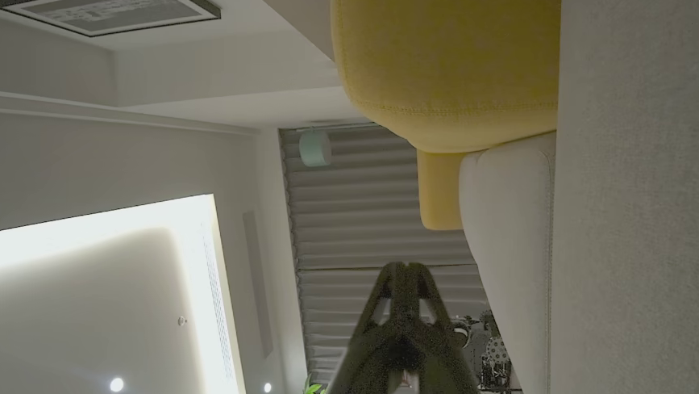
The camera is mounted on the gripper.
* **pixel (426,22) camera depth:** 572 mm.
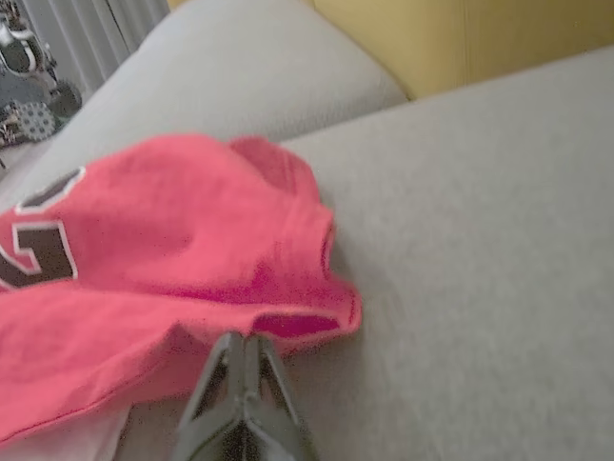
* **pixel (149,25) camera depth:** 3406 mm.
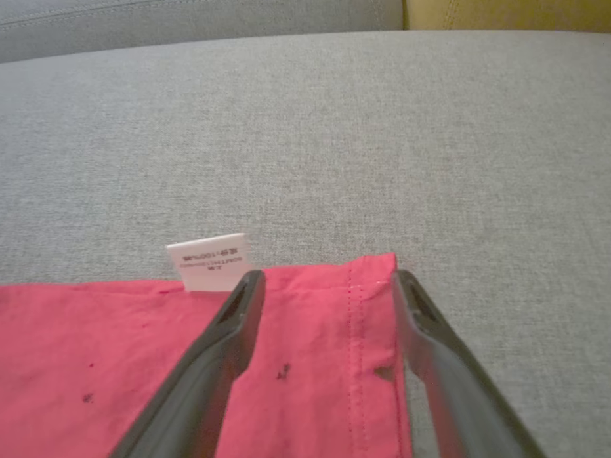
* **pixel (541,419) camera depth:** 109 mm.
